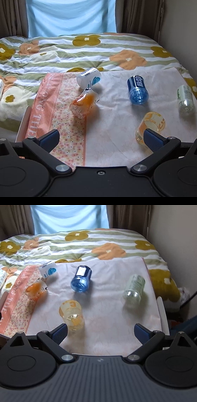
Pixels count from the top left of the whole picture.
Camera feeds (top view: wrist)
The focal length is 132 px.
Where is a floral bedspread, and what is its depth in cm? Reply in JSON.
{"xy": [69, 52], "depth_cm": 102.3}
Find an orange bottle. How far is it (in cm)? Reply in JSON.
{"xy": [85, 102], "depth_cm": 36.5}
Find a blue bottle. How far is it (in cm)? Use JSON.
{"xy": [137, 89], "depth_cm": 40.1}
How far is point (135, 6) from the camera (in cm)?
116.9
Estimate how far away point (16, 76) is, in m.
0.836
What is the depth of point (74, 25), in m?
1.408
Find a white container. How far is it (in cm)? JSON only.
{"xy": [88, 80], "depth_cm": 44.3}
